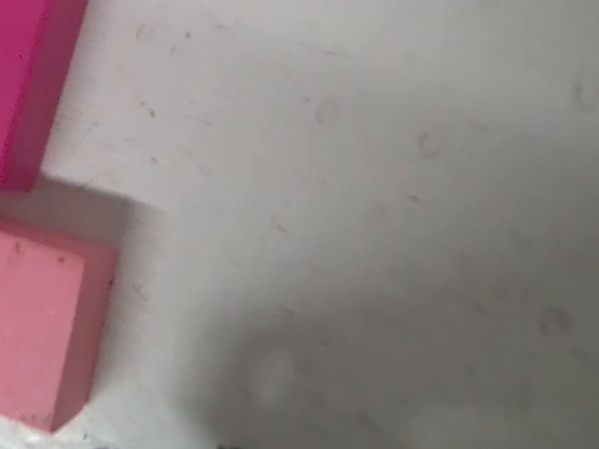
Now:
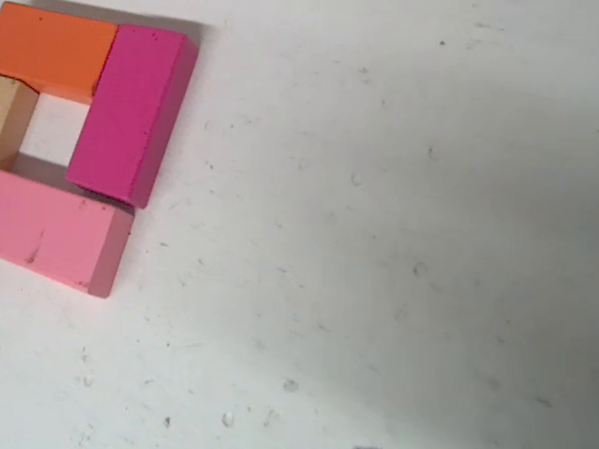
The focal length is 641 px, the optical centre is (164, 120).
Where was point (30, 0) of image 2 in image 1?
out of view
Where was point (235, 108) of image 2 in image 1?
[194, 0]
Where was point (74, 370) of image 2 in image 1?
out of view
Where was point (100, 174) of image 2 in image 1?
out of view
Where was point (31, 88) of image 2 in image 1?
out of view
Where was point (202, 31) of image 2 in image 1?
out of view
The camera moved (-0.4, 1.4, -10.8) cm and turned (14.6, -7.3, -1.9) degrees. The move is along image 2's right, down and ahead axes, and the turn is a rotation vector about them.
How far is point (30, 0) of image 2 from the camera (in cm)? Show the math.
In image 1: out of view, so can't triangulate
Depth ~ 28.6 cm
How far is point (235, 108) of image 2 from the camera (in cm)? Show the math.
In image 1: (194, 0)
Lens distortion: small, but non-square pixels can throw off triangulation
Depth ~ 23.1 cm
